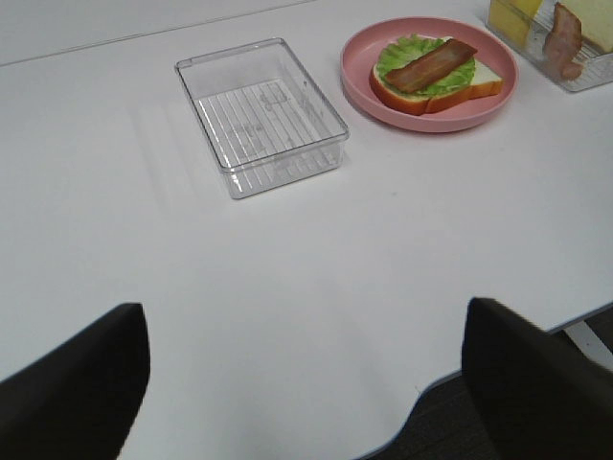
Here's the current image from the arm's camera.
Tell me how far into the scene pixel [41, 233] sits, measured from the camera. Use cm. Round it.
About 45 centimetres.
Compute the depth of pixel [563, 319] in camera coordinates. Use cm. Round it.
39 centimetres, roughly.
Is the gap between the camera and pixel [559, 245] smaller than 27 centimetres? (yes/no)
No.
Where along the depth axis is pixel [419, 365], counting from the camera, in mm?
366 millimetres, roughly.
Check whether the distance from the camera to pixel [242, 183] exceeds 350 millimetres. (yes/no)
Yes.
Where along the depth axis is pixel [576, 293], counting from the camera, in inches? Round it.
16 inches, roughly.
